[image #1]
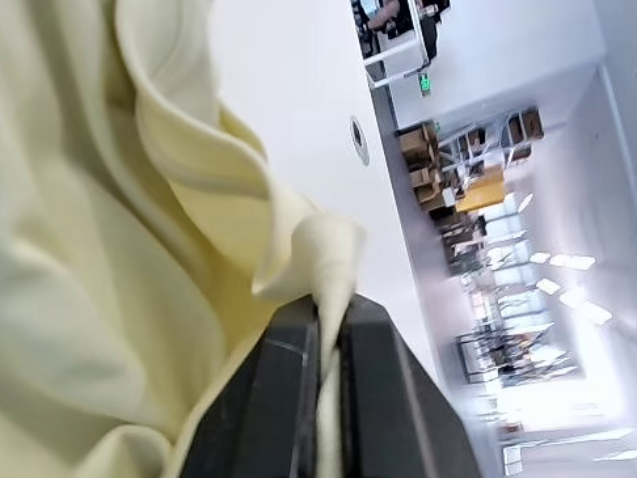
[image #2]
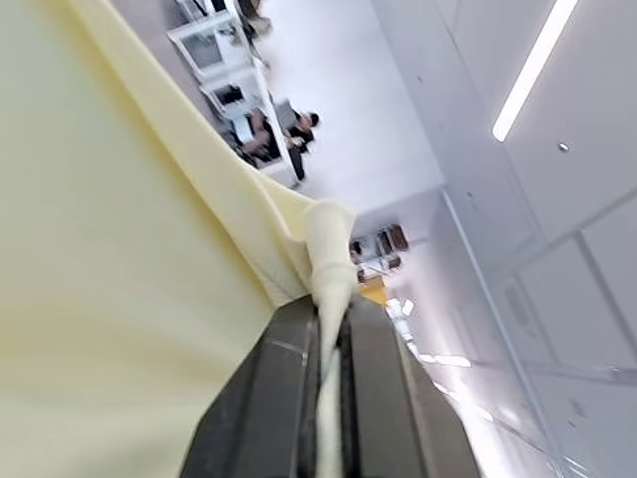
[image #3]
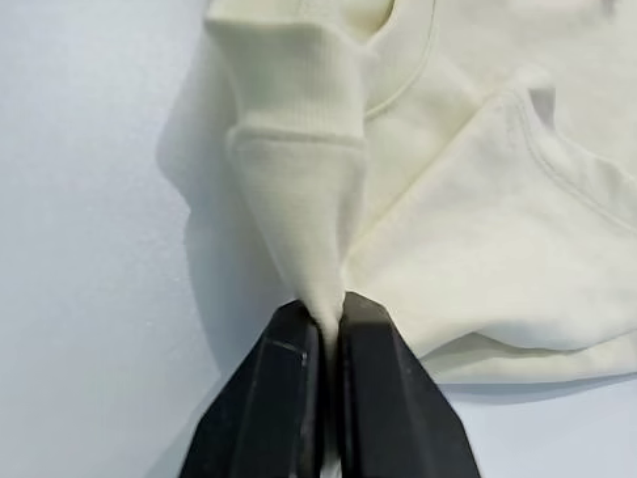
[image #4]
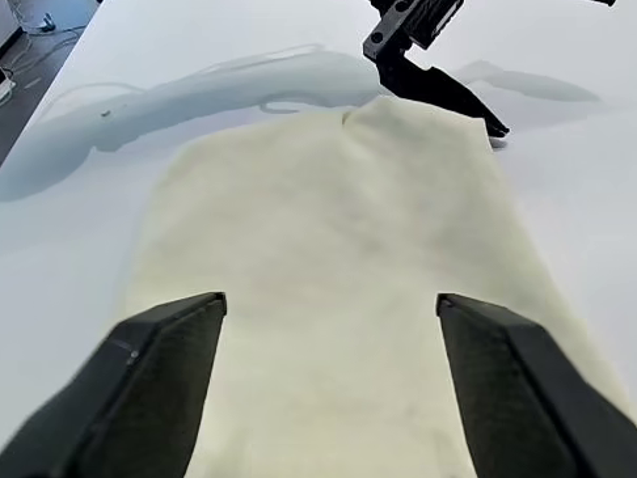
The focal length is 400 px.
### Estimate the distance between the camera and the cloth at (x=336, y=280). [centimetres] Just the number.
17.1

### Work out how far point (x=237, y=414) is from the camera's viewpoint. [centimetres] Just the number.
13.6

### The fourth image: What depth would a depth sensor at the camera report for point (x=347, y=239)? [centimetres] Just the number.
18.7

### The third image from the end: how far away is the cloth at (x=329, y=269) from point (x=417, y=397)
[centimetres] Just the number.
3.2

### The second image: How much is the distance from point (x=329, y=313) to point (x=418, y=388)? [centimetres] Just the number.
2.3

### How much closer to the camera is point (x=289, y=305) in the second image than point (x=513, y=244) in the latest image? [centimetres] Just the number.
9.1

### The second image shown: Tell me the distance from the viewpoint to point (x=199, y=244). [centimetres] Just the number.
10.6

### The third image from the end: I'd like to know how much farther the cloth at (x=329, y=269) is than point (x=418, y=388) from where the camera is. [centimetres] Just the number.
2.1

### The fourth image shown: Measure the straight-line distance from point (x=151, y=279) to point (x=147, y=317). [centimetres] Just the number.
12.0

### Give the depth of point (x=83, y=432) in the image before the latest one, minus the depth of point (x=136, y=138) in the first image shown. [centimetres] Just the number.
-4.4

